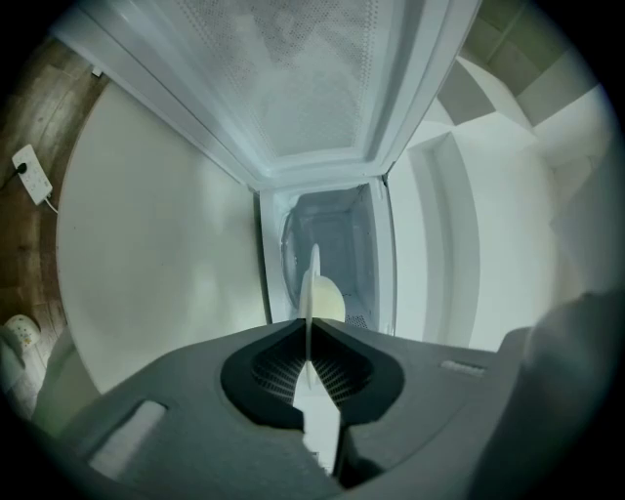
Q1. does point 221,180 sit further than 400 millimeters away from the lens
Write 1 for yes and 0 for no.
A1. 0

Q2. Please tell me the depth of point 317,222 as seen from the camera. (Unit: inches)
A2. ~20.0 inches

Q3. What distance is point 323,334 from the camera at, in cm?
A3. ~8.9 centimeters

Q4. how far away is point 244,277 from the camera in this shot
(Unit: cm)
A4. ~22.7 centimeters

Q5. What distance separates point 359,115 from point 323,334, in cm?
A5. ~20.1 centimeters

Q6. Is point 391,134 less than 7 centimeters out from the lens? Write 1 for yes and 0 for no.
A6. 0

